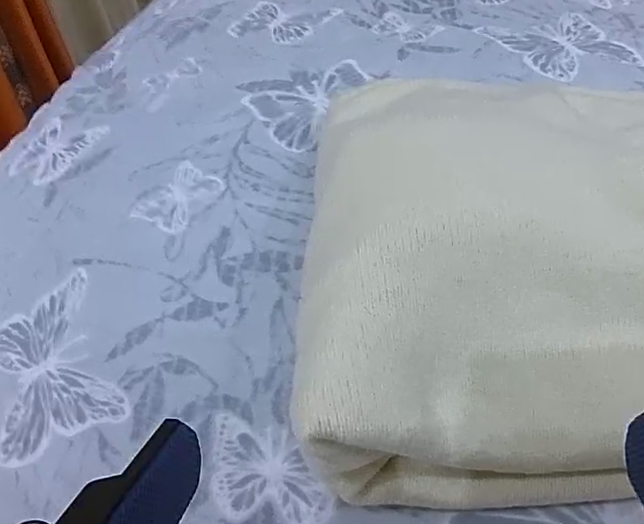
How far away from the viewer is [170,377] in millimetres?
280

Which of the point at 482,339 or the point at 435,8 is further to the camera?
the point at 435,8

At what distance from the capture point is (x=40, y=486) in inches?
9.67

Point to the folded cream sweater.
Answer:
[534, 286]

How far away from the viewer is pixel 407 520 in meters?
0.211

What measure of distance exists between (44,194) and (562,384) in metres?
0.413

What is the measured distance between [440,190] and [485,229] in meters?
0.029

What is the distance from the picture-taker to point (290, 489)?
230 mm

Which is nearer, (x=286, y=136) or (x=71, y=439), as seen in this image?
(x=71, y=439)

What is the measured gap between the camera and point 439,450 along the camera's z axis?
18.9 cm

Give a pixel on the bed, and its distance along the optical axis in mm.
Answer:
[56,237], 378 mm

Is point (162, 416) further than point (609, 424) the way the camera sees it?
Yes

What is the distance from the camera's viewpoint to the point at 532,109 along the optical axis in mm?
277

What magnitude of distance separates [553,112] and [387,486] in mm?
212

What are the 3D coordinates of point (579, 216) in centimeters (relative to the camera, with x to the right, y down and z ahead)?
(10.6, -1.9, 20.9)

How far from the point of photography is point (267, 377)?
271mm

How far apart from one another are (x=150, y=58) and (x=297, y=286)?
397mm

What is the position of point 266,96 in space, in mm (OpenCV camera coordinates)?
(-51, -142, 457)

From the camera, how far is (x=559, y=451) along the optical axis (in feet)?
0.605
